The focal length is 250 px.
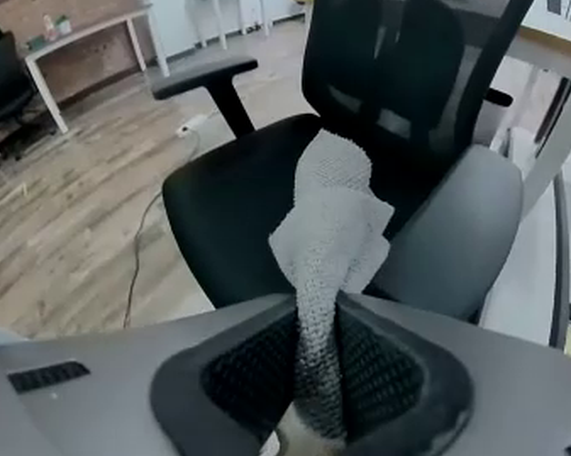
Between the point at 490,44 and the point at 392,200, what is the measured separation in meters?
0.31

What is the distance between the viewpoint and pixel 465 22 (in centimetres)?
24.7

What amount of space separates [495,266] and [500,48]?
0.33m

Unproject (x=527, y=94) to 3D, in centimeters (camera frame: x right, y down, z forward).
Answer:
(147.1, -73.8, 99.5)

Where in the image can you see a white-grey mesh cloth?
(329, 224)

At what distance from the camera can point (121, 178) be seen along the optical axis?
1316mm

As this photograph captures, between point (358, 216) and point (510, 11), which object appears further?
point (510, 11)

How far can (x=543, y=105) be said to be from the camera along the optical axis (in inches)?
51.03

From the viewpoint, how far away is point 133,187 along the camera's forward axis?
125.7cm

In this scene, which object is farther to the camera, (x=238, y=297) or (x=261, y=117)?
(x=261, y=117)

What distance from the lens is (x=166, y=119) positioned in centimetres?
165.6

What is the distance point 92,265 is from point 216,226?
90.1 centimetres

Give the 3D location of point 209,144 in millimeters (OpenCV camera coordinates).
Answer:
(-443, -455, 1391)

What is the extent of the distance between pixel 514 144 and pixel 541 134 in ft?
0.66

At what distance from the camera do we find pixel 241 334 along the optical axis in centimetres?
8.1

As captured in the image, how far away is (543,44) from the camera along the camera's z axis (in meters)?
0.23

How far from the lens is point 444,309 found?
0.482ft

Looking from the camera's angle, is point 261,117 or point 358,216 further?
point 261,117
